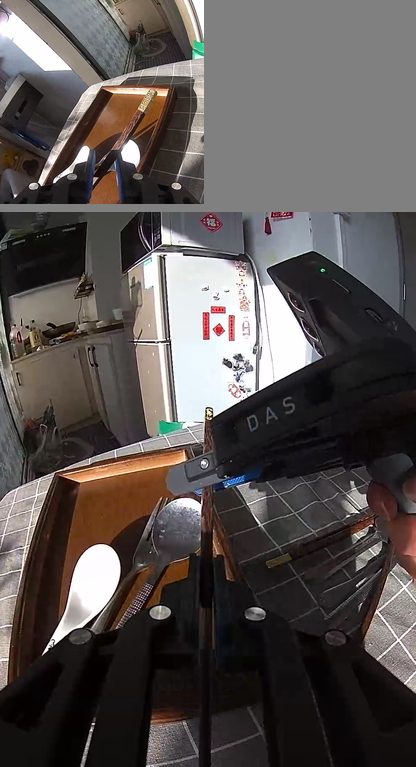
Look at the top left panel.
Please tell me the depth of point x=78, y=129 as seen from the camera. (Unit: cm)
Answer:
Point x=78, y=129 sits about 26.8 centimeters away.
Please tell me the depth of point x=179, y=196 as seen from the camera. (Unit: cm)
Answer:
Point x=179, y=196 sits about 4.7 centimeters away.
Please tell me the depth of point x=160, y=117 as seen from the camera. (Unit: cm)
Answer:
Point x=160, y=117 sits about 16.4 centimeters away.
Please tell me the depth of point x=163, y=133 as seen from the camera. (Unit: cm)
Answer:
Point x=163, y=133 sits about 16.2 centimeters away.
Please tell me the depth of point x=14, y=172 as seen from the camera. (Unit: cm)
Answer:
Point x=14, y=172 sits about 59.5 centimeters away.
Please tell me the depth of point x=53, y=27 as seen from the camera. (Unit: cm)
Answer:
Point x=53, y=27 sits about 56.8 centimeters away.
